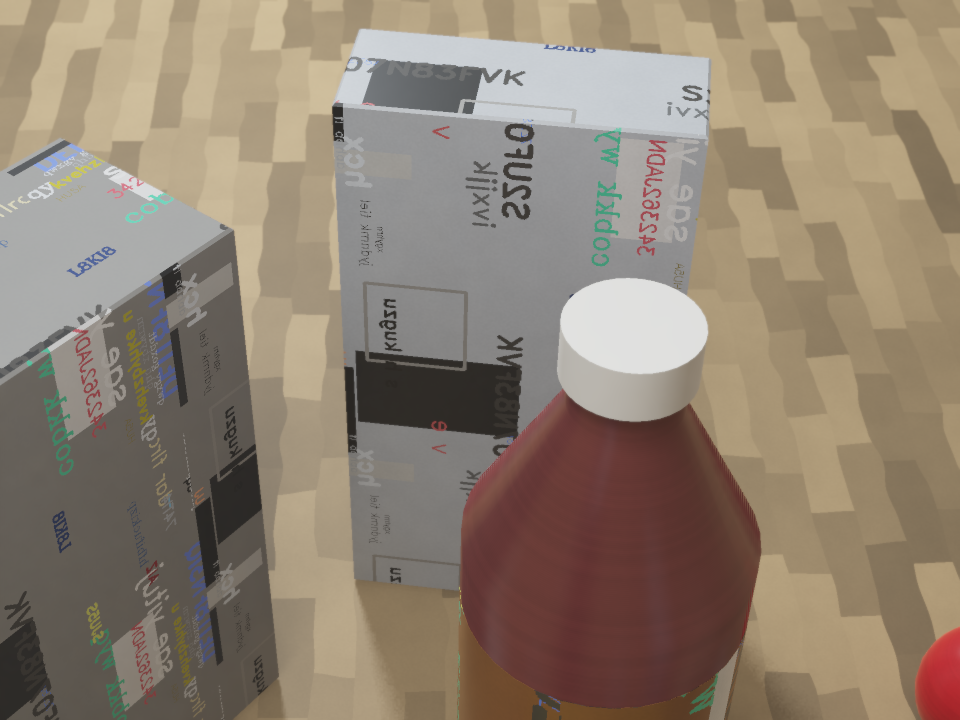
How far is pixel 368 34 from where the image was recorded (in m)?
0.442

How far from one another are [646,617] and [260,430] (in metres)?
0.280

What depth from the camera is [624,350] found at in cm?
32.0

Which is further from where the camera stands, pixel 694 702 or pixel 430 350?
pixel 430 350

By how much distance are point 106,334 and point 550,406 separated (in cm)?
10.5

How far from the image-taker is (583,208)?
42.7 cm

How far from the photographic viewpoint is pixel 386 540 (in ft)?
1.722

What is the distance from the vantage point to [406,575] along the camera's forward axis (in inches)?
21.07

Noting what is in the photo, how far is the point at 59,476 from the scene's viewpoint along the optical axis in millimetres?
378

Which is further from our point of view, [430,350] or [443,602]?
[443,602]

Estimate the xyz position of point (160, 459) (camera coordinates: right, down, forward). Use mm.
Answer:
(-81, 25, 407)

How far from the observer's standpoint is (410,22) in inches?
32.18

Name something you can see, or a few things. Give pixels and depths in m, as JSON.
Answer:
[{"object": "box", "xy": [487, 252], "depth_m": 0.441}]

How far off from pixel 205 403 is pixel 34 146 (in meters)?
0.358

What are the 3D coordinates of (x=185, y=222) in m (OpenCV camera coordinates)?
(-0.072, -0.034, 0.392)

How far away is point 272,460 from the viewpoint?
582 millimetres

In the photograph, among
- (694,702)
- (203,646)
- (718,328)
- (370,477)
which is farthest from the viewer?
(718,328)

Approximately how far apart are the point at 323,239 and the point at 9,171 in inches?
11.01
